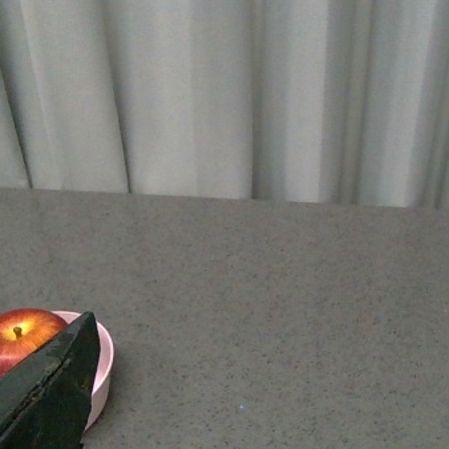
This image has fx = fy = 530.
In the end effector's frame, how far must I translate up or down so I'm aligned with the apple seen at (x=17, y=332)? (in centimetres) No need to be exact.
20 cm down
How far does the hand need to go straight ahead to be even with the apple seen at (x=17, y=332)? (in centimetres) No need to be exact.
20 cm
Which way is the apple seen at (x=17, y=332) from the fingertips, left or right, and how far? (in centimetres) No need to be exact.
18 cm left
